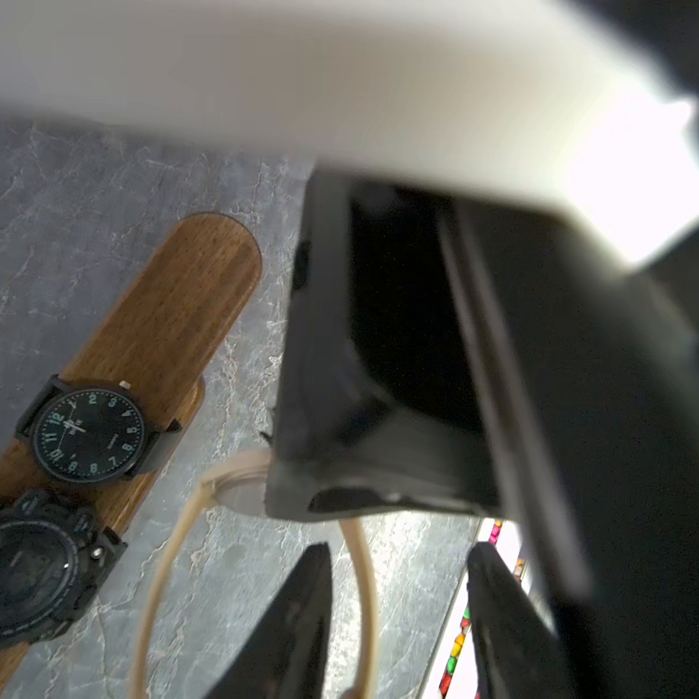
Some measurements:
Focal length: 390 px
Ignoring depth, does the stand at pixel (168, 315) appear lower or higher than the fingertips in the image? The stand at pixel (168, 315) is higher in the image.
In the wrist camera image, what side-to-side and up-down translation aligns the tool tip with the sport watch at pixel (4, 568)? Adjust 14.4 centimeters to the left and 4.7 centimeters down.
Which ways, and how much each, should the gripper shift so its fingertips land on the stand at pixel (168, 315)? That's 11.1 centimeters to the left, 1.2 centimeters up and 11.8 centimeters forward.
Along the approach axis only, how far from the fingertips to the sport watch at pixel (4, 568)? Looks like 3.3 centimeters.
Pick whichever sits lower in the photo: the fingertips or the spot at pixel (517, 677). The spot at pixel (517, 677) is lower in the photo.
